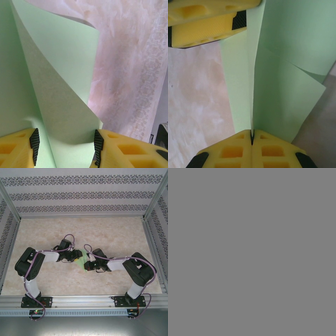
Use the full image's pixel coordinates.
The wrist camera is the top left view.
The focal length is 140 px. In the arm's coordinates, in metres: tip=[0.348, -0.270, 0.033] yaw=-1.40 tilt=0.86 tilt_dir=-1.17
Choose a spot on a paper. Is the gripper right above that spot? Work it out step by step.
Paper: at (61, 87)
Where the gripper would land: (65, 134)
Gap right in the image ≈ -0.001 m
Gap up in the image ≈ 0.035 m
Image right, in the arm's axes = (cos(yaw), sin(yaw)) = (cos(-1.40), sin(-1.40)) = (0.170, -0.985)
Image up, in the arm's axes = (-sin(yaw), cos(yaw)) = (0.985, 0.170)
Move = gap right × image right + gap up × image up = -0.001 × (0.170, -0.985) + 0.035 × (0.985, 0.170) = (0.034, 0.007) m
New position = tip + move = (0.348, -0.270) + (0.034, 0.007) = (0.382, -0.263) m
Distance to move = √(0.034² + 0.007²) = 0.035 m
Lined up (within 0.02 m)? 0.035 ≥ 0.02, so no
